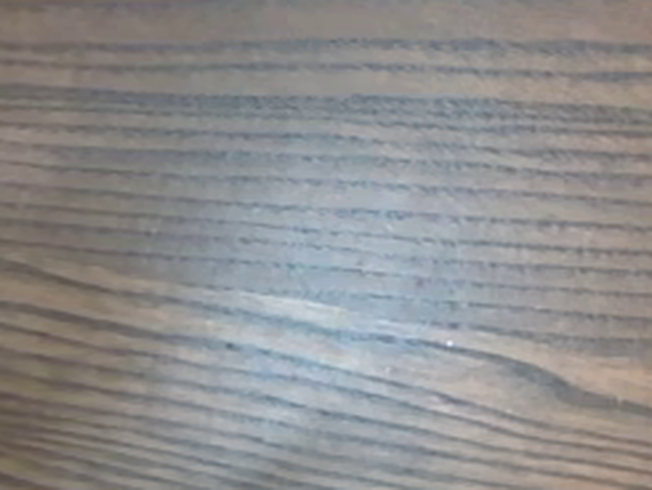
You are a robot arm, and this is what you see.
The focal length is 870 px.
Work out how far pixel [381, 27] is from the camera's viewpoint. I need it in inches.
approximately 10.1in
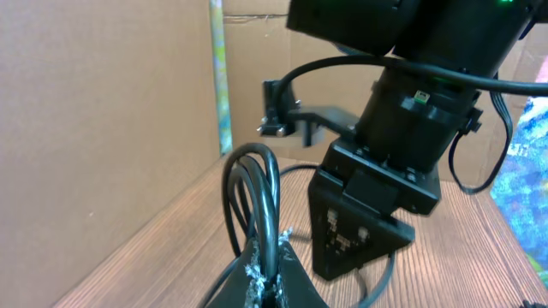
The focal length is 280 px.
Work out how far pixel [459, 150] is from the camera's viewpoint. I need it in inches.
approximately 29.7in
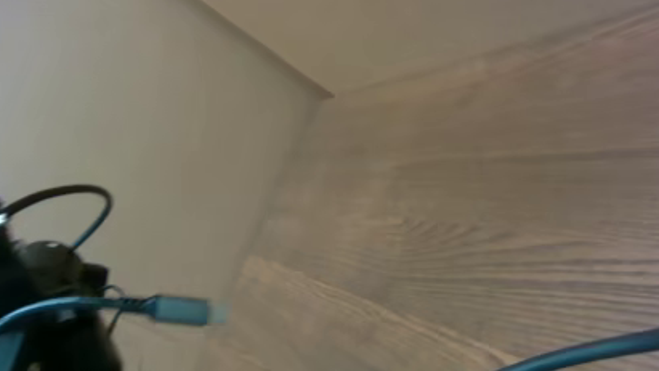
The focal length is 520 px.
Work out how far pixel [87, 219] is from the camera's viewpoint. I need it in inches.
approximately 38.4in
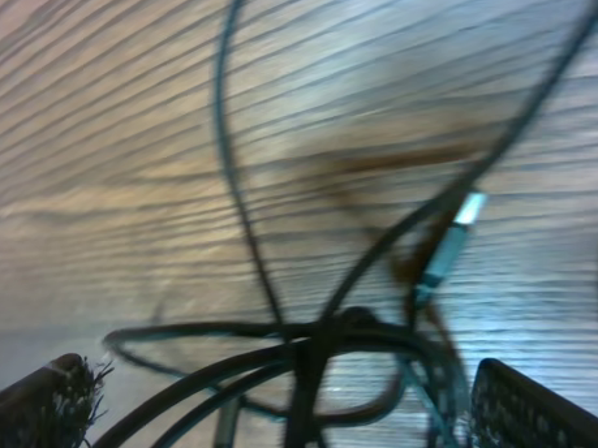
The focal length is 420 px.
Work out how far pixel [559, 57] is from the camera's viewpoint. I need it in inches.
approximately 5.2in
